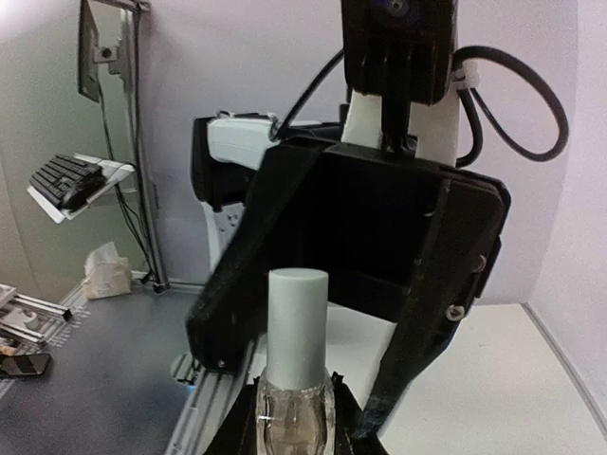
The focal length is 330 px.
In terms of distance from the camera, does pixel (72, 90) exceed the cap near (297, 322)? Write 1 for yes and 0 for no.
1
Range to pixel (125, 440)?
42.1 cm
Which of these two is further from the camera: pixel (248, 134), pixel (157, 302)?
Pixel (157, 302)
Calculate the distance from the cap near (297, 322) to pixel (248, 134).
30.3 cm
In this picture, how far from the camera is pixel (369, 289)?
13.4 cm
